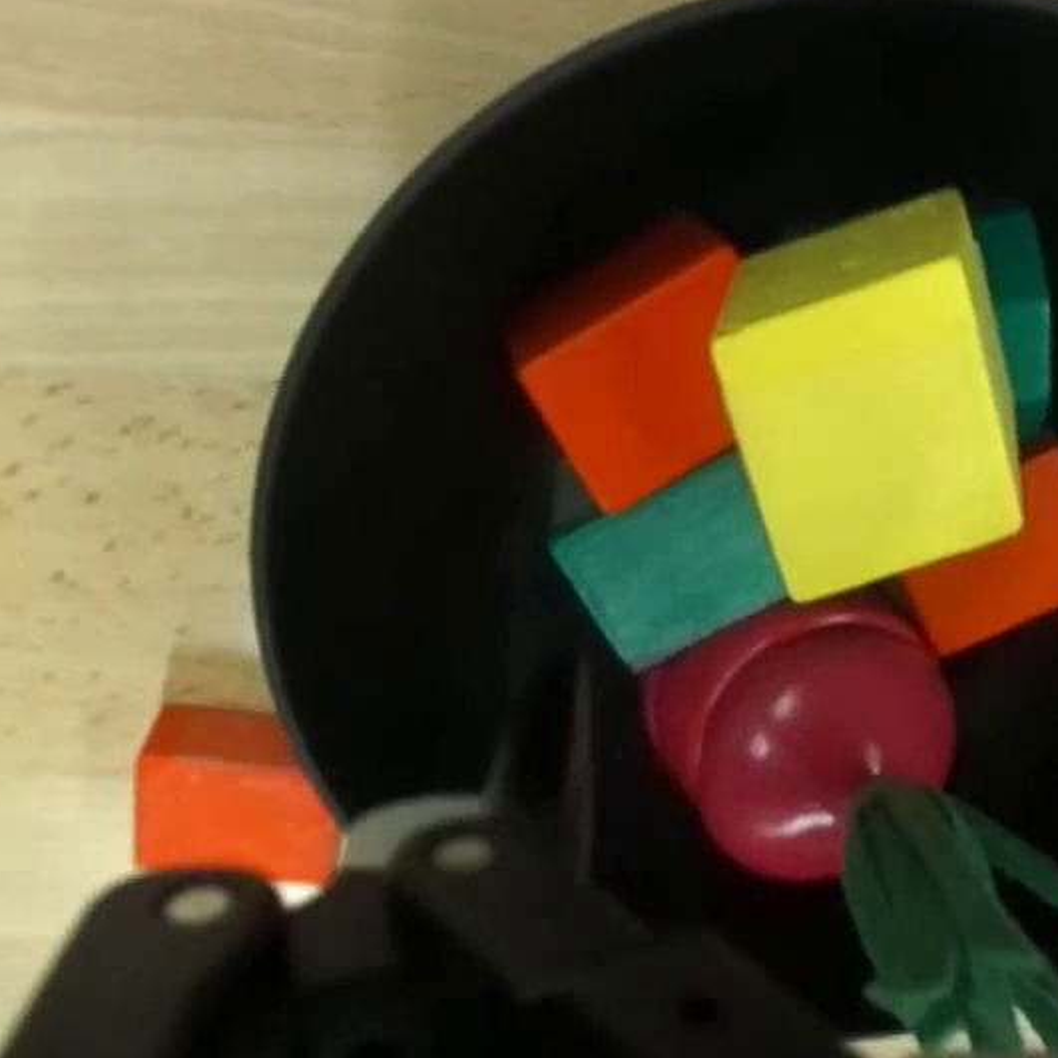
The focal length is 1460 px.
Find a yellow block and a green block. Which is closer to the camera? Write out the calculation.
Yellow block: pixel (855, 351), depth ≈ 18.8 cm
Green block: pixel (670, 566), depth ≈ 22.8 cm
Depths: 18.8 < 22.8
Closer to the camera: yellow block
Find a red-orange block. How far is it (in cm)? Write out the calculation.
Pixel: (608, 347)
Edges: (596, 266), (712, 457)
Apparent size = sqrt((712 - 596)^2 + (457 - 266)^2) = 223 px
Real size ≈ 3.4 cm
Depth = focal length * real size / apparent size = 1460 * 3.4 / 223 = 22.3 cm
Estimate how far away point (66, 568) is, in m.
0.27
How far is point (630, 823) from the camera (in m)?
0.26
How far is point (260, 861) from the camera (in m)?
0.28
